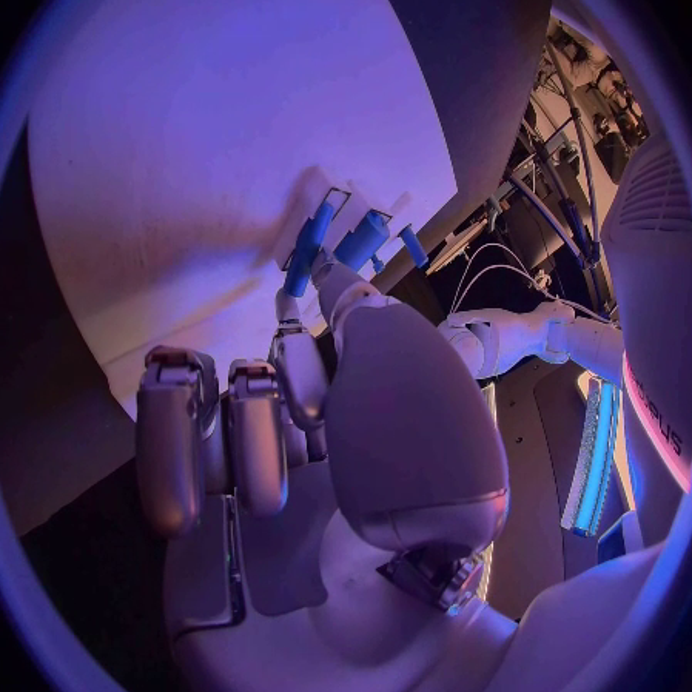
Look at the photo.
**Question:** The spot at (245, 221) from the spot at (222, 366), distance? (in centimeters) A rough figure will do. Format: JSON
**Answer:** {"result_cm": 17}

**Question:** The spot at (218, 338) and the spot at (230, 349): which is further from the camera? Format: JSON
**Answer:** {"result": "spot at (230, 349)"}

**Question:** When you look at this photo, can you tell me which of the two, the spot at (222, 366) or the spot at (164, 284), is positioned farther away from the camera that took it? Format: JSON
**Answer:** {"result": "spot at (222, 366)"}

